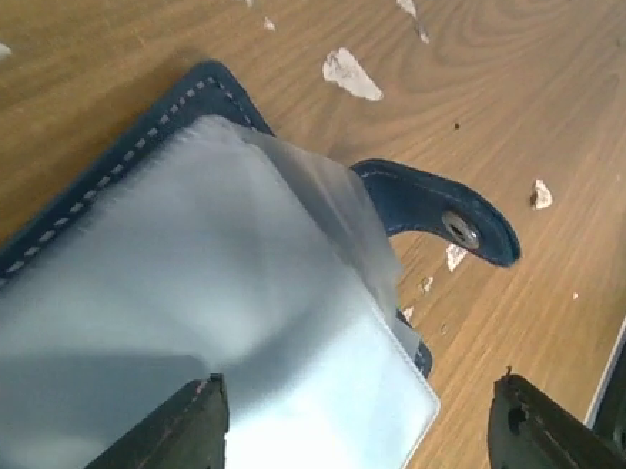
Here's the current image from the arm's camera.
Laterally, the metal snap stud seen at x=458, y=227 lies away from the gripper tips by 0.8 inches right.
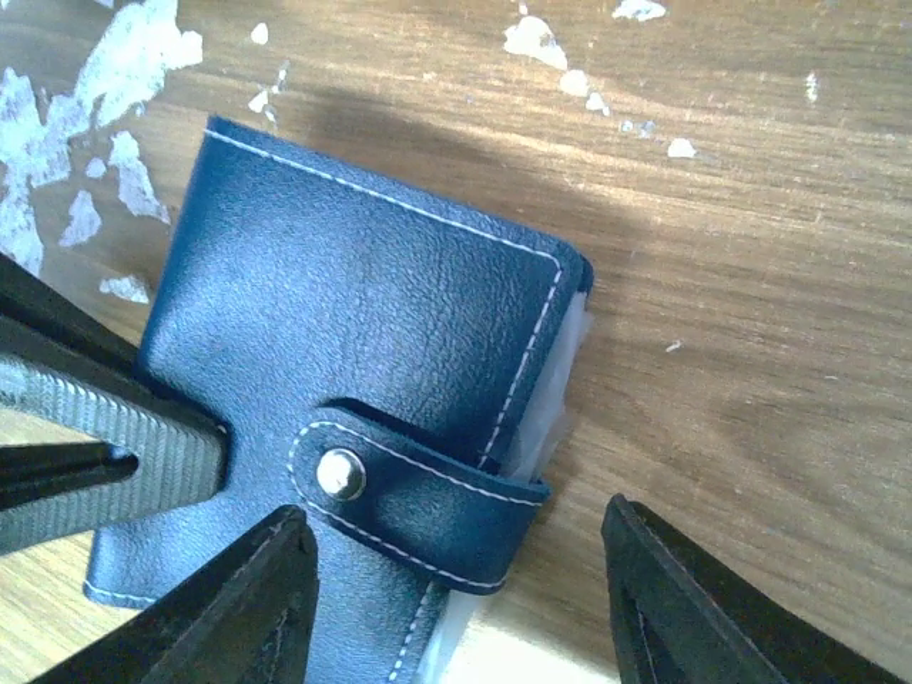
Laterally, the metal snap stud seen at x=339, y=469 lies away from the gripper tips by 0.8 inches left.
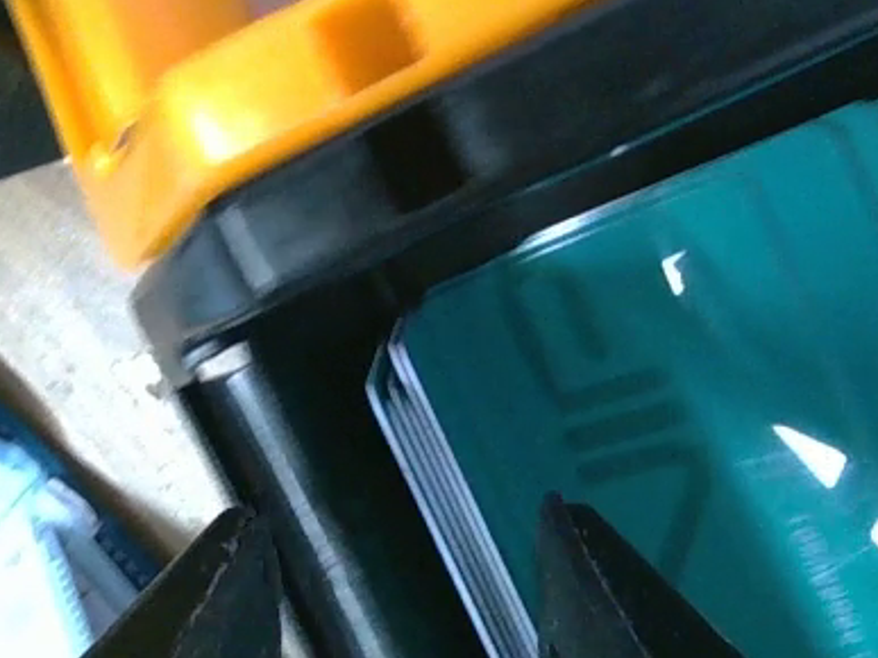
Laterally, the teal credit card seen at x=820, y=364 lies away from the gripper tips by 2.0 inches right.
